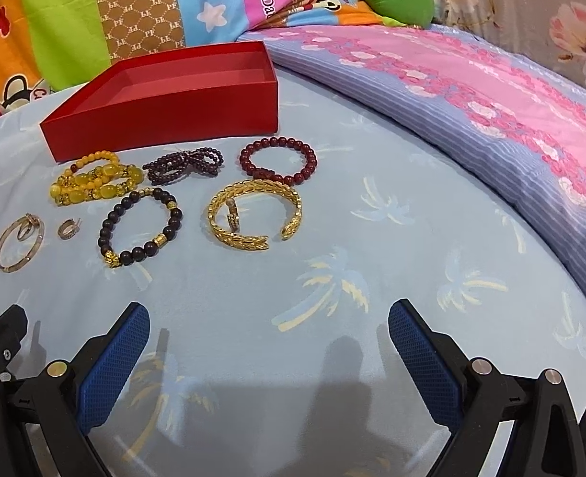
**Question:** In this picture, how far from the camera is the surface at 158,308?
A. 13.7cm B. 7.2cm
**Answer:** A.

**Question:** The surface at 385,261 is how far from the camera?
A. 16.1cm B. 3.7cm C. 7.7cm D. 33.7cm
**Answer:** A.

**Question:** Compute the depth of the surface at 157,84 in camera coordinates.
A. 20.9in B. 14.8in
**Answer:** B.

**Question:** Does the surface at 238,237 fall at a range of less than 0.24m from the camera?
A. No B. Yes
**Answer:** B.

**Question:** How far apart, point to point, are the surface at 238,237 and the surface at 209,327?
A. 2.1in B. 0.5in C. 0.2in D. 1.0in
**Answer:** A.

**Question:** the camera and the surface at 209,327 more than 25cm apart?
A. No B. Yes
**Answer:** A.

